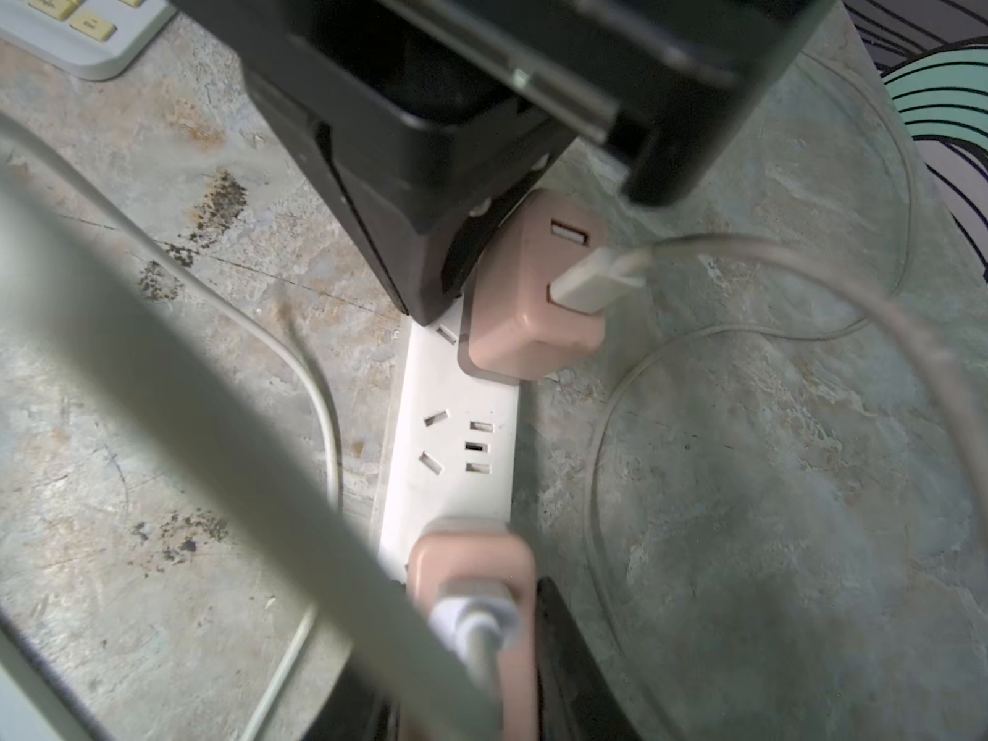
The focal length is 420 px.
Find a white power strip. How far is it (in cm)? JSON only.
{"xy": [451, 469], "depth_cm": 13.0}
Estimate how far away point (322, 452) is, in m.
0.149
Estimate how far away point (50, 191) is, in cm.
15.1
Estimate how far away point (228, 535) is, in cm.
13.8
